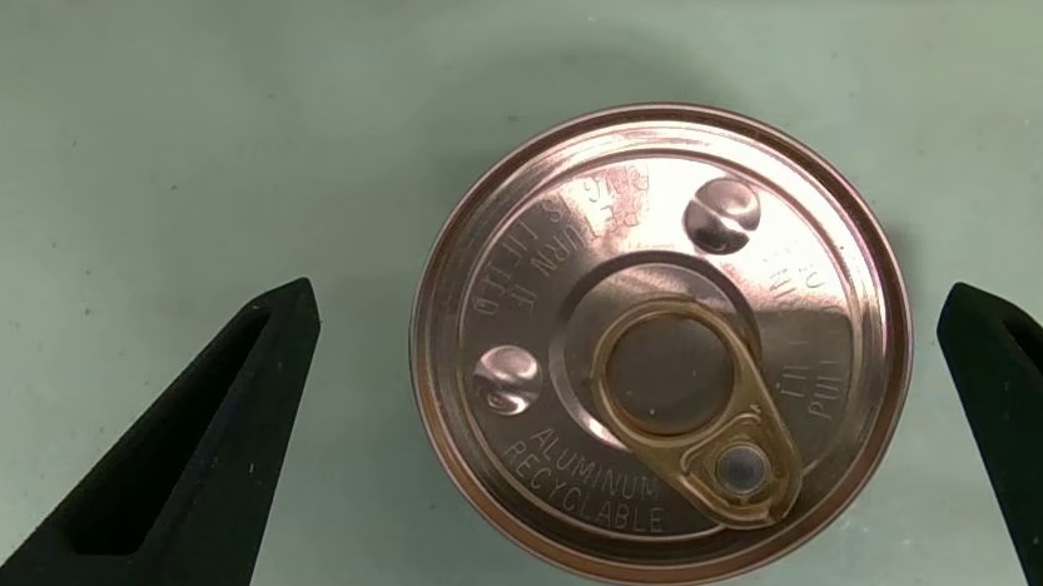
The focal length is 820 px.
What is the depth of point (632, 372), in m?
0.12
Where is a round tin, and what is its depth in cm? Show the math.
Location: (662, 210)
Opposite edges: (412, 344), (910, 344)
Apparent size = 910 − 412 = 498 px
True size ≈ 7.1 cm
Depth = focal length × true size / apparent size = 820 × 7.1 / 498 = 11.7 cm
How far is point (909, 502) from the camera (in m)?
0.16
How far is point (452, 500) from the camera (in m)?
0.16
